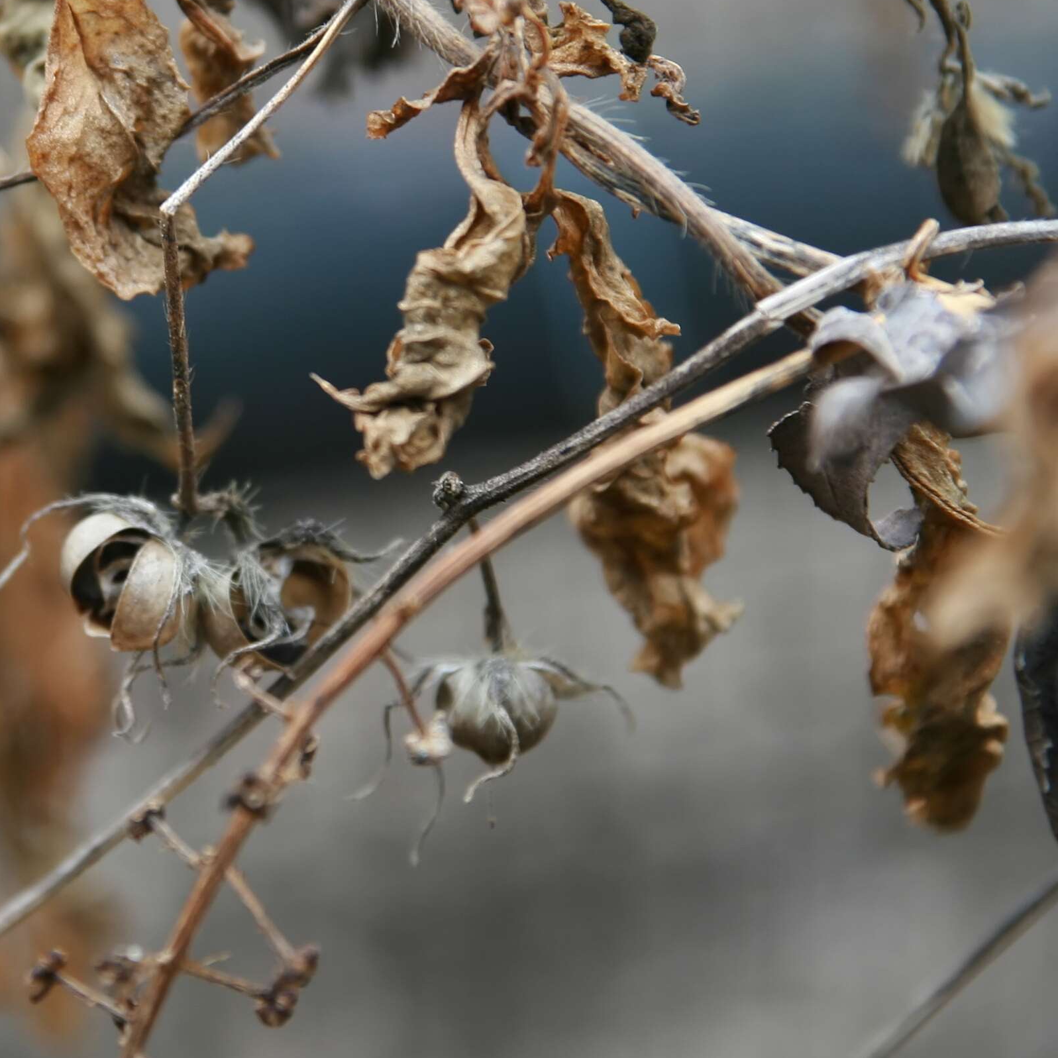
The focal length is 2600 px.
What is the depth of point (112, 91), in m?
0.16
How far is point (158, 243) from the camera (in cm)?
16.2
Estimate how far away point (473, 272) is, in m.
0.15
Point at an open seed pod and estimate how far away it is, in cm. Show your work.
Pixel: (284, 593)
Edge pixels: (219, 652), (340, 540)
Size in the image = √((340 - 219)² + (652 - 540)²) = 165 px
Actual size ≈ 1.0 cm
Distance from the camera = focal length × actual size / size in the image = 2600 × 1.0 / 165 = 15.8 cm
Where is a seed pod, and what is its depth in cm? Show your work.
Pixel: (498, 700)
Edge pixels: (417, 691), (593, 686)
Size in the image = √((593 - 417)² + (691 - 686)²) = 176 px
Actual size ≈ 1.1 cm
Distance from the camera = focal length × actual size / size in the image = 2600 × 1.1 / 176 = 16.3 cm
